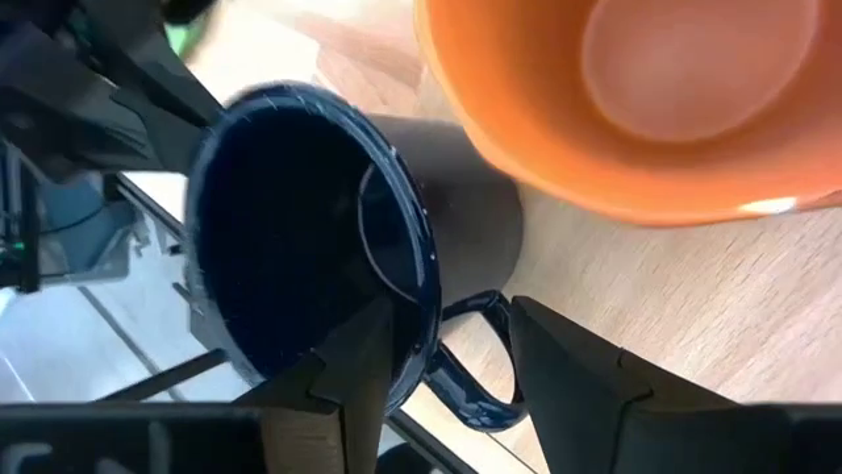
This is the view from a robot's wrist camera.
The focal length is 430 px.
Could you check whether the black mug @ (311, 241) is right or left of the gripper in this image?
left

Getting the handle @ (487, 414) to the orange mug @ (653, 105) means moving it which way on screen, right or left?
right

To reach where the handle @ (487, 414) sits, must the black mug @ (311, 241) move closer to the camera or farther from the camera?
closer

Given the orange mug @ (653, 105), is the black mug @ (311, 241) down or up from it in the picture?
down

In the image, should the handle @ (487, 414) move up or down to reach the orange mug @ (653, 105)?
up

